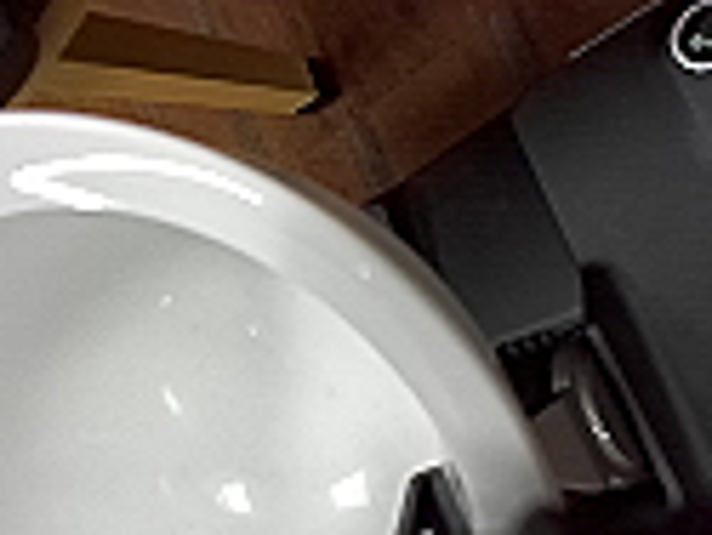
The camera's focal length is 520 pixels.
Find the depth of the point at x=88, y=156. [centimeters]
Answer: Roughly 11.7 centimeters
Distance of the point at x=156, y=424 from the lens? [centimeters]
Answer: Roughly 16.8 centimeters
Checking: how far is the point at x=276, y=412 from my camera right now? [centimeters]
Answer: Roughly 16.2 centimeters
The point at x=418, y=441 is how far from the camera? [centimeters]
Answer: Roughly 14.7 centimeters
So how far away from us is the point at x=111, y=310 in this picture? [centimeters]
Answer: Roughly 16.2 centimeters
